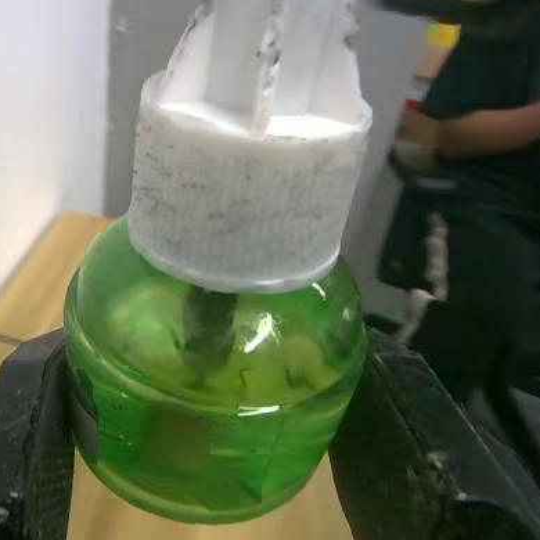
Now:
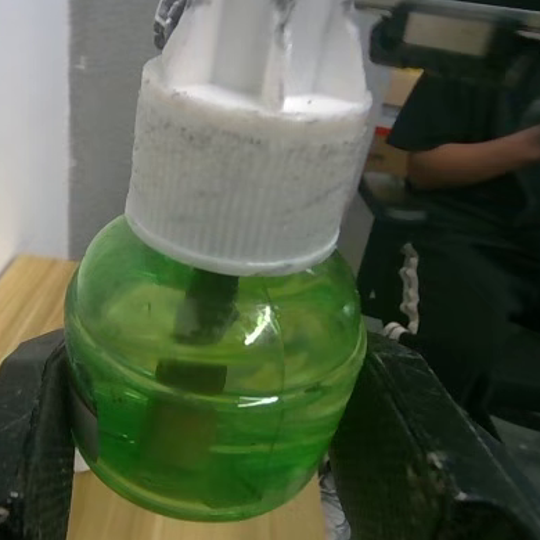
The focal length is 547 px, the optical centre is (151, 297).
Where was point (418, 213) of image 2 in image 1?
[448, 182]
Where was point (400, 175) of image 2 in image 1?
[430, 145]
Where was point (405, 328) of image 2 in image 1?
[430, 295]
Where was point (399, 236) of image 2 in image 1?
[427, 205]
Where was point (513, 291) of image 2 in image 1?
out of view
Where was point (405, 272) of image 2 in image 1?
[429, 240]
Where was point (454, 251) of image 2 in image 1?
[483, 220]
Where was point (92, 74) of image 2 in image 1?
[131, 35]
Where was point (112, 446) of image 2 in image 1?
on the gripper
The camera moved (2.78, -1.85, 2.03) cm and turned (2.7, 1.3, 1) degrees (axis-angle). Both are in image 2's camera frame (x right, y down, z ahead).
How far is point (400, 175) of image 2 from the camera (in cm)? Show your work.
In image 1: (430, 145)
Lens distortion: small
Without the rotation = (430, 145) rotated by (-2.7, -1.3, -1) degrees = (409, 169)
Disparity in x = 409 - 400 = 9 px, too small to triangulate
Estimated depth ≈ 93.3 cm
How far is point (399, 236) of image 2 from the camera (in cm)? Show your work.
In image 1: (427, 205)
Lens distortion: small
Without the rotation = (427, 205) rotated by (-2.7, -1.3, -1) degrees = (408, 228)
Disparity in x = 408 - 399 = 9 px, too small to triangulate
Estimated depth ≈ 90.3 cm
